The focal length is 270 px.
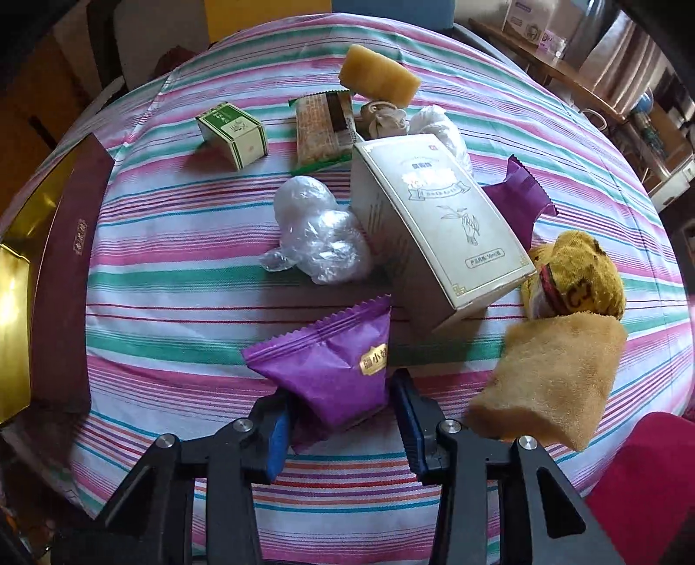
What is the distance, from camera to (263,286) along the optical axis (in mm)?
147

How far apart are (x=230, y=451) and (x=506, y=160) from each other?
29.1 cm

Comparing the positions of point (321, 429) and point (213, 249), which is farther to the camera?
point (213, 249)

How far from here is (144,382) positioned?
0.12 m

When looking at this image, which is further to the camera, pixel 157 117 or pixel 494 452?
pixel 157 117

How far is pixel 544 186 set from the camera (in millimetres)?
187

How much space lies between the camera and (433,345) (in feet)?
0.46

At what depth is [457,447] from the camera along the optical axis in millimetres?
66

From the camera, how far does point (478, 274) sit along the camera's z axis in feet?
0.32

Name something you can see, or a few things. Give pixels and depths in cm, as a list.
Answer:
- purple snack packet (330,365): 9.4 cm

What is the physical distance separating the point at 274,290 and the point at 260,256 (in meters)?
0.02

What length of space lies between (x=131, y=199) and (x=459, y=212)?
25.4 cm

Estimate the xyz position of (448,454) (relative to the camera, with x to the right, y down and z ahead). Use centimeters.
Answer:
(3.2, 4.6, 6.8)

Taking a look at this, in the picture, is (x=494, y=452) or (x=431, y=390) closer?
(x=494, y=452)

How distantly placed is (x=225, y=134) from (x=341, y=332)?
0.554 ft

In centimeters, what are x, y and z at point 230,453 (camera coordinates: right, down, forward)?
(-3.3, 4.3, 6.3)

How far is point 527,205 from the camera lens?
14.0 centimetres

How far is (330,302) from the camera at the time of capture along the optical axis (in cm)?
14.5
